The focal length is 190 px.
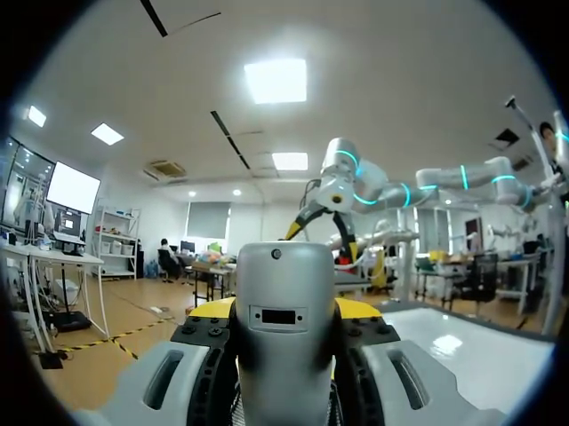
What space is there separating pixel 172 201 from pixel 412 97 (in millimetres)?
6001

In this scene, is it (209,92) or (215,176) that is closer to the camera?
(209,92)

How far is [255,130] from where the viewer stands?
97.13 inches

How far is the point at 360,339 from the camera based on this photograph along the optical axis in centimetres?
6.1

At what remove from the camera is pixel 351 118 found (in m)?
2.105

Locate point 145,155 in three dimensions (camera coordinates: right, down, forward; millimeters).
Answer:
(-2819, -1261, 2747)

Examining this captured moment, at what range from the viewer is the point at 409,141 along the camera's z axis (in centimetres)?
234.2

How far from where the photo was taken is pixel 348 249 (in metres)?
0.423

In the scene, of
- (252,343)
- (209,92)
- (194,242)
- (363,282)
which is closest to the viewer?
(252,343)

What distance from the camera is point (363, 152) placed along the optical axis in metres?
2.882

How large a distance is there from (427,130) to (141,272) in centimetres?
646.5

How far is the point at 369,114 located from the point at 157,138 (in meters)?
3.166

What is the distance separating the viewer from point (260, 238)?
4.785 metres

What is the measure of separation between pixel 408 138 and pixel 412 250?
1695mm

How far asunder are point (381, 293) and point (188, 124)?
4.973 meters

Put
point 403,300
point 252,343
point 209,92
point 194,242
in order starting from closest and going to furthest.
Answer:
point 252,343, point 209,92, point 403,300, point 194,242

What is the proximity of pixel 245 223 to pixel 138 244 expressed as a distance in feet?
9.768

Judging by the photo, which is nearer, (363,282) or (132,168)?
(363,282)

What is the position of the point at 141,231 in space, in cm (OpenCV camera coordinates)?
(-376.9, 29.2, 374.5)

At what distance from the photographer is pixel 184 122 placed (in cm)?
207.9

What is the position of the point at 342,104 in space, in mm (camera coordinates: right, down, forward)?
(638, -1377, 1872)

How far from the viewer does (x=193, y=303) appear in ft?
8.710
